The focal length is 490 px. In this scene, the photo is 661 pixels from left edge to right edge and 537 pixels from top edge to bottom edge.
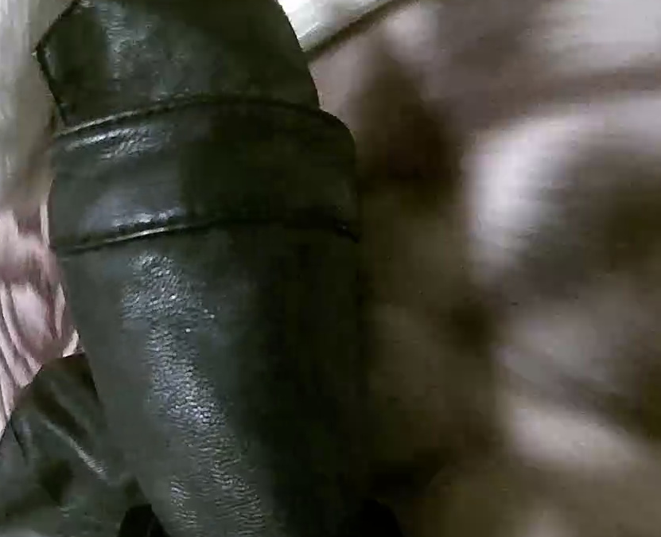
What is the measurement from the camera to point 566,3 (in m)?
0.11

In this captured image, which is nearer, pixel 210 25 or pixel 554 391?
pixel 210 25

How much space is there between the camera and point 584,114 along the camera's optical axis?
111 millimetres

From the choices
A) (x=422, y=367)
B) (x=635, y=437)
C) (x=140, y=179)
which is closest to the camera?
(x=140, y=179)

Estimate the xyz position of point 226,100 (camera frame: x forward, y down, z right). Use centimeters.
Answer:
(7.0, -2.6, -1.5)

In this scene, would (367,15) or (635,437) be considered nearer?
(635,437)

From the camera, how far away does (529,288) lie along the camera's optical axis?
0.12m

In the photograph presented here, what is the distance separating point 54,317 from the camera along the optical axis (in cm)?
29.2

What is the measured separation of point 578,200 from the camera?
114 mm

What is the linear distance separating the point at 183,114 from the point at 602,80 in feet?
0.34

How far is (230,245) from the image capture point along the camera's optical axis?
0.230 ft

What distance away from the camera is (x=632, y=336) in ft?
0.35

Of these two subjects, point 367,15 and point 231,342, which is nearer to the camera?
point 231,342

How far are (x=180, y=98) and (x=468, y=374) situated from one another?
10.7 cm

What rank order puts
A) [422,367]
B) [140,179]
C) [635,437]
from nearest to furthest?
1. [140,179]
2. [635,437]
3. [422,367]

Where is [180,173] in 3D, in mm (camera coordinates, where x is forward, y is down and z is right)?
(68, -14, -21)

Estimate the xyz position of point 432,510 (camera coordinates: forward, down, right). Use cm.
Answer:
(14.3, 7.6, 3.5)

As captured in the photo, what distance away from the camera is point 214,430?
0.07 m

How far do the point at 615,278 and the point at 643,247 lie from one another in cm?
1.1

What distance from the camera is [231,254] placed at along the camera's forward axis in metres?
0.07

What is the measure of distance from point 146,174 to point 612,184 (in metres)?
0.11

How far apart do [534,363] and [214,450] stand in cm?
9.0
